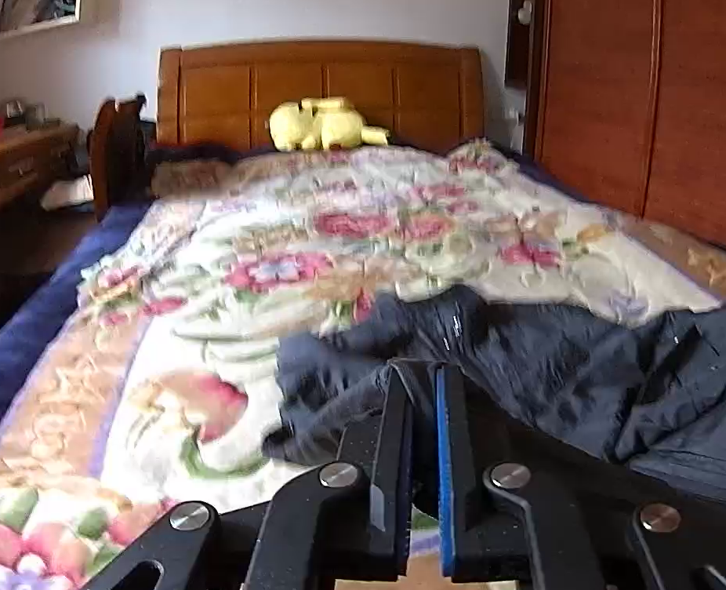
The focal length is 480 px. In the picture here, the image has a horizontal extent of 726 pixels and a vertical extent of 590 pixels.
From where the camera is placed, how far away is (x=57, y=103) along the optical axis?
1635 millimetres

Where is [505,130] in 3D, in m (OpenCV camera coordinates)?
(0.636, -0.746, 2.044)

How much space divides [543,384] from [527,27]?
77.09 inches

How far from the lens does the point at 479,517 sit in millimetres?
71

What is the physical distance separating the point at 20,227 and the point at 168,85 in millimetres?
805

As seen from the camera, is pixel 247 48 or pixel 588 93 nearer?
pixel 588 93

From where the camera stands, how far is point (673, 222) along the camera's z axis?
43.05 inches

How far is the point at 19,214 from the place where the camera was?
4.333 feet

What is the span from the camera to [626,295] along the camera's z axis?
762 millimetres

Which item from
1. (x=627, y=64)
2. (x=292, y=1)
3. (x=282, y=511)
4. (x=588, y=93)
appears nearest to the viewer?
(x=282, y=511)

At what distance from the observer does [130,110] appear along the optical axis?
50.17 inches

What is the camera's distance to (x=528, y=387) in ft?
0.846

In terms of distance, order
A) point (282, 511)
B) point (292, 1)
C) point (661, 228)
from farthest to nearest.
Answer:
1. point (292, 1)
2. point (661, 228)
3. point (282, 511)

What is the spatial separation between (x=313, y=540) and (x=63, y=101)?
218.4 cm

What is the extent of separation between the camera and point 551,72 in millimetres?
1567

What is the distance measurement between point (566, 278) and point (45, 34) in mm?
2144

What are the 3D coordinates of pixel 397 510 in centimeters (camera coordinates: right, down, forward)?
(0.5, 3.6, 7.4)

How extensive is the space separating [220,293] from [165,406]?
30.6 cm

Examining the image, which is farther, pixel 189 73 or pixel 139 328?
pixel 189 73

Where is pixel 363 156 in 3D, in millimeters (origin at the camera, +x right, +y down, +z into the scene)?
(-4, -485, 1661)

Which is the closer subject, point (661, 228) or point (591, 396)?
point (591, 396)

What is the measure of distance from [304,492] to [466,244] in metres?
0.924

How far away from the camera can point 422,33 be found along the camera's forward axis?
182.6cm
